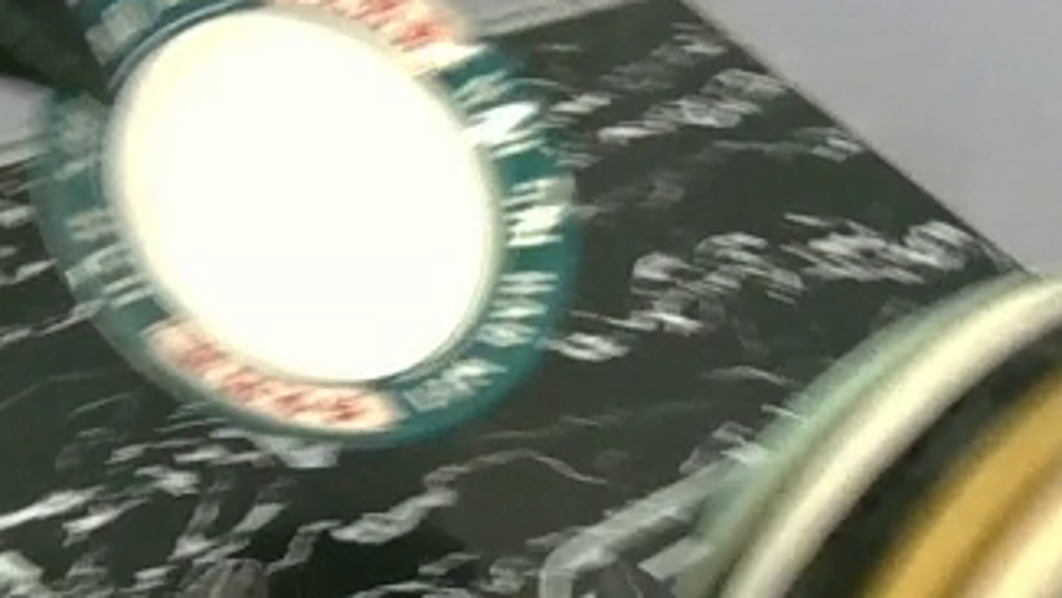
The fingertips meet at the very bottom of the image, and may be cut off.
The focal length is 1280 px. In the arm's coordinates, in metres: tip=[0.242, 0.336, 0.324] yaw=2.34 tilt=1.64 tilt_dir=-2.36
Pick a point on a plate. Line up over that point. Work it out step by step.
Plate: pixel (308, 220)
Spot straight below the gripper: below the image
Error right in the image ≈ -0.029 m
Error up in the image ≈ 0.278 m
Image right, in the arm's axes = (cos(yaw), sin(yaw)) = (cos(2.34), sin(2.34)) = (-0.696, 0.718)
Image up, in the arm's axes = (-sin(yaw), cos(yaw)) = (-0.718, -0.696)
Move = error right × image right + error up × image up = -0.029 × (-0.696, 0.718) + 0.278 × (-0.718, -0.696) = (-0.179, -0.214) m
New position = tip + move = (0.242, 0.336) + (-0.179, -0.214) = (0.063, 0.122) m
Length of the move = √((-0.179)² + (-0.214)²) = 0.279 m
Lined up before the move (within 0.02 m)? 0.279 ≥ 0.02, so no
